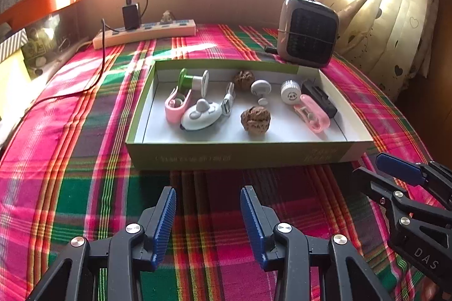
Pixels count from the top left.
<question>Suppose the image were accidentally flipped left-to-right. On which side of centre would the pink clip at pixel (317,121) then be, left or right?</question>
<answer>Left</answer>
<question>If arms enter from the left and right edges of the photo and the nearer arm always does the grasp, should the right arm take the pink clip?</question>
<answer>Yes</answer>
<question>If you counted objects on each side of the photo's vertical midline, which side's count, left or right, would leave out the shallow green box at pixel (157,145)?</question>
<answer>Right</answer>
